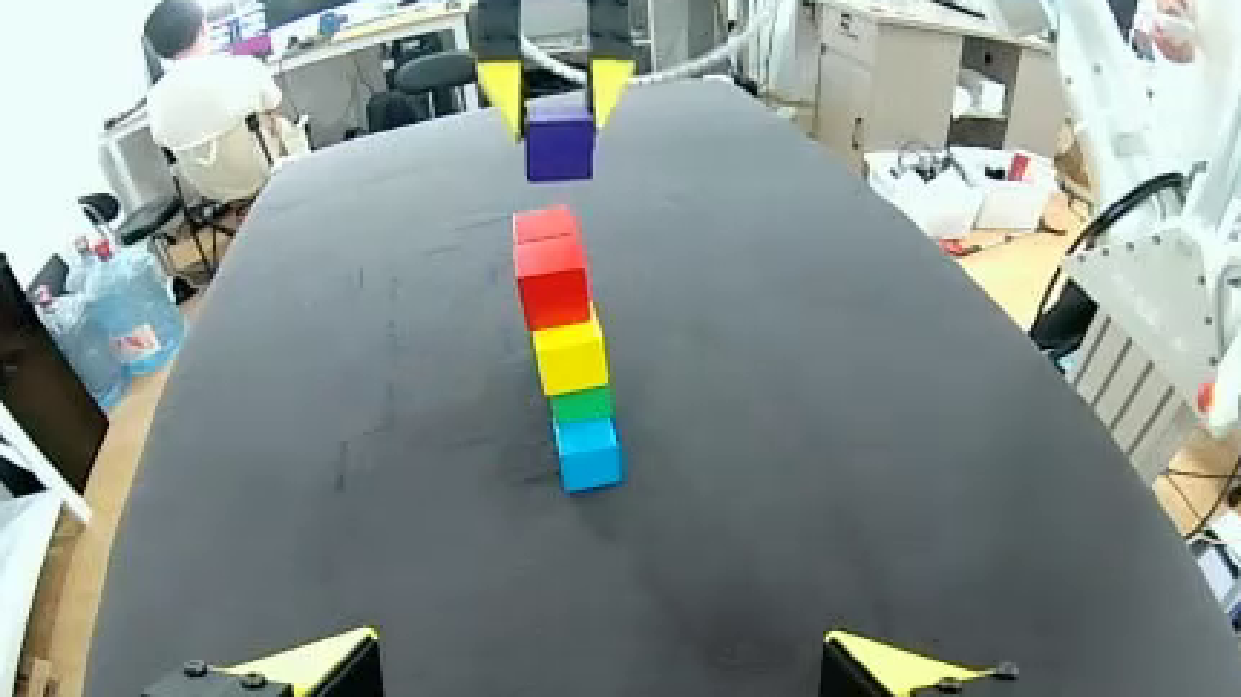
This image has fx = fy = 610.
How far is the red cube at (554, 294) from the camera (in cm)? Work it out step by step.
Real span ~ 4.1 cm
Edges: (546, 241), (560, 327)
Apparent span = sqrt((560 - 546)**2 + (327 - 241)**2) = 87 px
Depth = focal length * real span / apparent span = 610 * 4.1 / 87 = 28.7 cm
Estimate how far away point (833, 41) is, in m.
1.764
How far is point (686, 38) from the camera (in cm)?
255.0
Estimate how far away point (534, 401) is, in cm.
37.4
